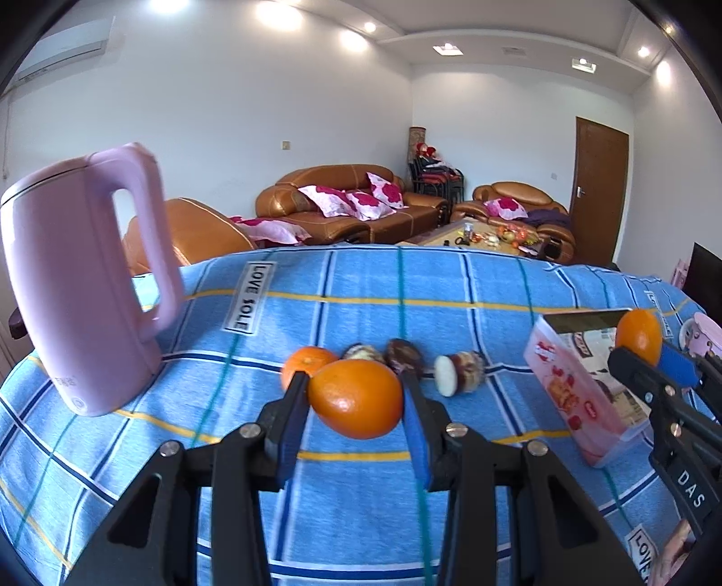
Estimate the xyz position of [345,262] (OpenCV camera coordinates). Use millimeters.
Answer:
(-8, -51, 304)

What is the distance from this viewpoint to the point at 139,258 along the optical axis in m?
1.05

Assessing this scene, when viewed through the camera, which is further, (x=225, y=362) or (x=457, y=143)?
(x=457, y=143)

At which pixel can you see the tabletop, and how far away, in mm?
(451,289), 283 mm

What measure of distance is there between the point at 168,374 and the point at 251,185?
233.8 cm

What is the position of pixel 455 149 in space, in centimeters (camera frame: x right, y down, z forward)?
(154.7, -239.1, 346.0)

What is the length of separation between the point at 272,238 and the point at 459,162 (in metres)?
3.54

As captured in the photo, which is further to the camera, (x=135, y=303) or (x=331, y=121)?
(x=331, y=121)

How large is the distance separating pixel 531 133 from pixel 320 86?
113.90 inches

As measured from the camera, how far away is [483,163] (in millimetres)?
3312

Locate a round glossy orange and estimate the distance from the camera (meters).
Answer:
[357,399], 0.097 meters

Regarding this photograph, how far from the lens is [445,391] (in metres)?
0.20

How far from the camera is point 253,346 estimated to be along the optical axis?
0.24m

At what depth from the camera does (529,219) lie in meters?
2.62

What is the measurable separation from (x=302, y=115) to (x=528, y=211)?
2773 mm

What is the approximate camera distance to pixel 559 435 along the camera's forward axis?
15.3 centimetres

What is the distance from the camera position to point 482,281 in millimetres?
286

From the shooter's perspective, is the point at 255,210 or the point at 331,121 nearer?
the point at 255,210

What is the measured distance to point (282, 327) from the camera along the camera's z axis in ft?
0.83
